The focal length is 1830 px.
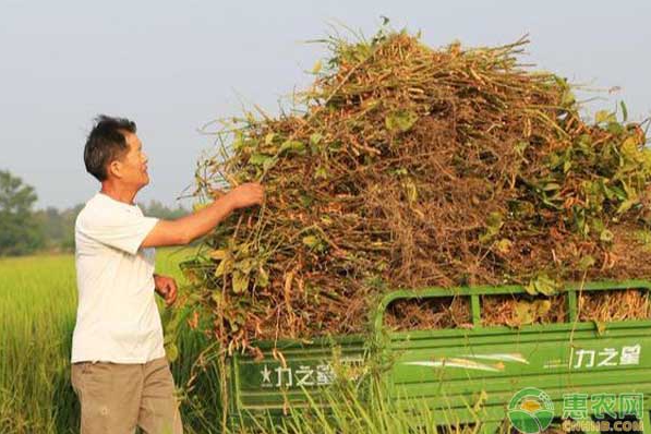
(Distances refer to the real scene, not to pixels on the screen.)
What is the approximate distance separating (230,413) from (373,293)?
1056 mm

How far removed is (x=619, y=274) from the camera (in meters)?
7.86

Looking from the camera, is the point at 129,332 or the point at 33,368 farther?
the point at 33,368

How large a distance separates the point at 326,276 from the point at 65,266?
20.6 metres

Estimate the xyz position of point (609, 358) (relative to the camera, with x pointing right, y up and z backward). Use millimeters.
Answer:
(1200, -598, -7750)

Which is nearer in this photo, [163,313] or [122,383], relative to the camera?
[122,383]

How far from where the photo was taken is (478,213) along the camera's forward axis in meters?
7.64

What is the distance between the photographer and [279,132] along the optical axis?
804cm

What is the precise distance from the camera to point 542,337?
300 inches

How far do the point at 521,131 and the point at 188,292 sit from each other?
1.61m

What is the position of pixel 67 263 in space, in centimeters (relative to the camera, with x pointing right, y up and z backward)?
(-450, -81, -3186)

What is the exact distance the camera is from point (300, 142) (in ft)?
25.4

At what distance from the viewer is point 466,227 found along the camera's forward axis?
7.49 metres

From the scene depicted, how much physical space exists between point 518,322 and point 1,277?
16.8 metres

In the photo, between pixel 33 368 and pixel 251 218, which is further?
pixel 33 368

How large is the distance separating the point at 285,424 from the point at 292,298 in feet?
1.72

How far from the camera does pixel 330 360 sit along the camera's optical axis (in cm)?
743

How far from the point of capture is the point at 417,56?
8328 millimetres

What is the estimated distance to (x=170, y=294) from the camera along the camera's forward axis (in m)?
8.51

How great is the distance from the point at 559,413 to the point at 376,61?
1.81 meters

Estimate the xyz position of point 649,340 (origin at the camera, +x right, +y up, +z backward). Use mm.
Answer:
(1388, -531, -7852)
